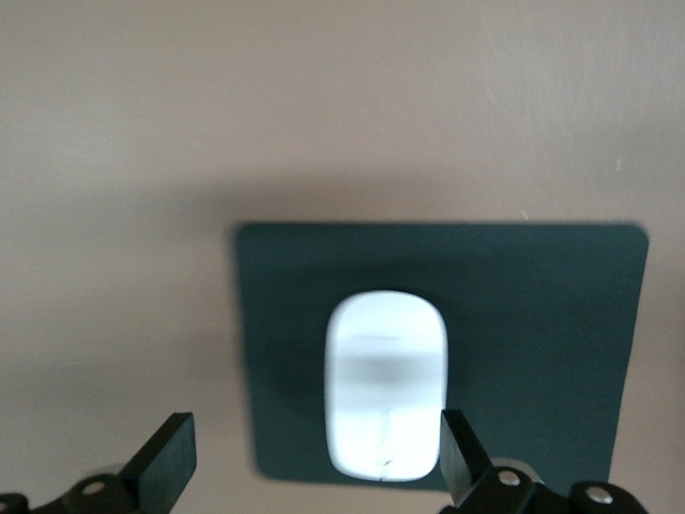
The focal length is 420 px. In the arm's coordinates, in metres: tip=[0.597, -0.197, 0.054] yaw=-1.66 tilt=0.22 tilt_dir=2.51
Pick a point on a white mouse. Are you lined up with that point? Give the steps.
White mouse: at (386, 336)
Spot straight below the gripper: (335, 360)
Error right in the image ≈ 0.026 m
Error up in the image ≈ 0.013 m
Image right, in the arm's axes = (cos(yaw), sin(yaw)) = (cos(-1.66), sin(-1.66)) = (-0.089, -0.996)
Image up, in the arm's axes = (-sin(yaw), cos(yaw)) = (0.996, -0.089)
Move = error right × image right + error up × image up = 0.026 × (-0.089, -0.996) + 0.013 × (0.996, -0.089) = (0.011, -0.027) m
New position = tip + move = (0.597, -0.197) + (0.011, -0.027) = (0.608, -0.224) m
Length of the move = √(0.011² + (-0.027)²) = 0.029 m
Lined up (within 0.02 m)? 0.029 ≥ 0.02, so no
